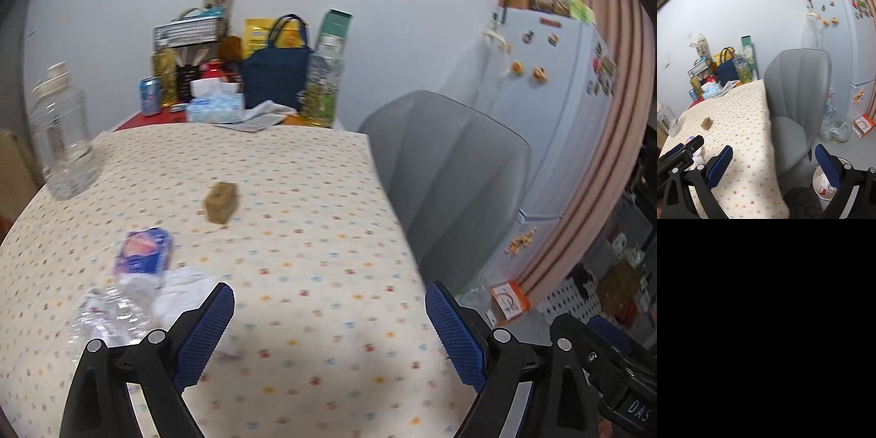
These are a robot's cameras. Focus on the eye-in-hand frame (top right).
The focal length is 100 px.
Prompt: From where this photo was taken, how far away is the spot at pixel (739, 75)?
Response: About 660 mm

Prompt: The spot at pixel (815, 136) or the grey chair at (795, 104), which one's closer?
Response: The spot at pixel (815, 136)

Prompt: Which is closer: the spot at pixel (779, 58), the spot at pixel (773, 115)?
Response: The spot at pixel (779, 58)

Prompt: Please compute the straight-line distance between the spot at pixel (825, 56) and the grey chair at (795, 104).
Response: About 361 mm

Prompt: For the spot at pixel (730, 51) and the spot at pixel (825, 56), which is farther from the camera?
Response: The spot at pixel (730, 51)

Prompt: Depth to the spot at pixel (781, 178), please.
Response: About 776 mm

